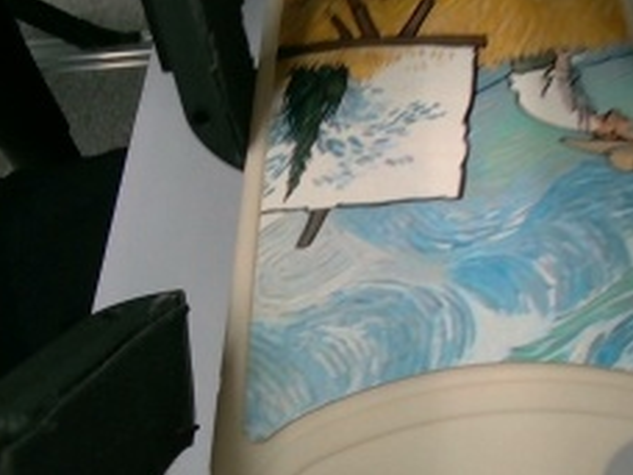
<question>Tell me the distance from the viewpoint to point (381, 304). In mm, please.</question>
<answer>94 millimeters.</answer>
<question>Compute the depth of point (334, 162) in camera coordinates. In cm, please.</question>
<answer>11.0 centimeters.</answer>
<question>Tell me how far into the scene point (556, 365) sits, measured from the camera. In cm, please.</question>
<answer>8.3 centimeters.</answer>
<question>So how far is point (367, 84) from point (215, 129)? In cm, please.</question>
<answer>3.0 centimeters.</answer>
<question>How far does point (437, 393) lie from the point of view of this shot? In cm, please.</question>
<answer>8.5 centimeters.</answer>
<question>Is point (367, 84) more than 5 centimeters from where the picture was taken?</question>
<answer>Yes.</answer>
